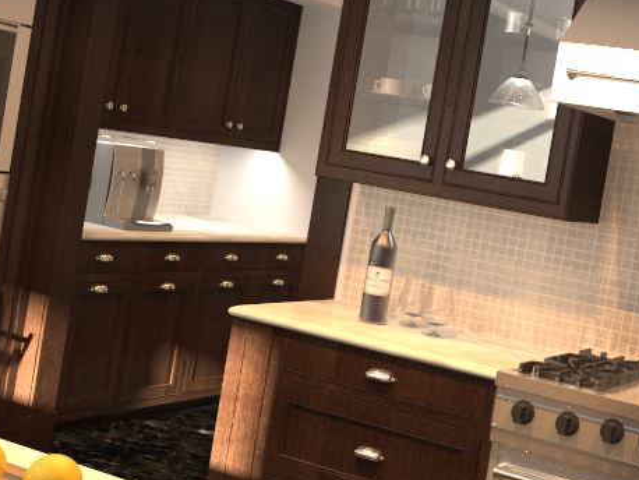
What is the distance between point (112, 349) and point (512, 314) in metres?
2.22

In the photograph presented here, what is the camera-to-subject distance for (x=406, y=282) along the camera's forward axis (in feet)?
13.1

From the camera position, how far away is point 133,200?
19.2ft

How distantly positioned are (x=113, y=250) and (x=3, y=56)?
106 centimetres

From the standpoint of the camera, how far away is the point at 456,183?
3.84 metres

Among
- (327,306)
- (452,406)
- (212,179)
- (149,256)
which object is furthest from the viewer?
(212,179)

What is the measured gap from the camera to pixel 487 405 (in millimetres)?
3449

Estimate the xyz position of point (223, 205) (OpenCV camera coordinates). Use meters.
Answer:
(-0.54, -0.20, 7.13)

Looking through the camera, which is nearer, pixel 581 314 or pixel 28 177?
pixel 581 314

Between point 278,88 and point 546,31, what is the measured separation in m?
3.27

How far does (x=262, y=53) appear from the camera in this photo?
665 centimetres

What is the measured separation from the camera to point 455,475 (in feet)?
11.5

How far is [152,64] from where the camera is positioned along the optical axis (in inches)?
234

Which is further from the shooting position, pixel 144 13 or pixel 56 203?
pixel 144 13

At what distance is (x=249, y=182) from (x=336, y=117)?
3002 mm

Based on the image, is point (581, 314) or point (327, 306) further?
point (327, 306)

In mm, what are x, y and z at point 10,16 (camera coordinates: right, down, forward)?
(-1154, -847, 4795)

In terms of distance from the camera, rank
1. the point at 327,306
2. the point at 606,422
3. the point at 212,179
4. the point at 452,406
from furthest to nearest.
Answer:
1. the point at 212,179
2. the point at 327,306
3. the point at 452,406
4. the point at 606,422

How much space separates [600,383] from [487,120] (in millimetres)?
947

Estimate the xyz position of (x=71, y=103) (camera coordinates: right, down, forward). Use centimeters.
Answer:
(-98, -55, 507)

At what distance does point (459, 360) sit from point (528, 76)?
91cm

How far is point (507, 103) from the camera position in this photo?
3.76 meters

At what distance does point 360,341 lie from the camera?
143 inches
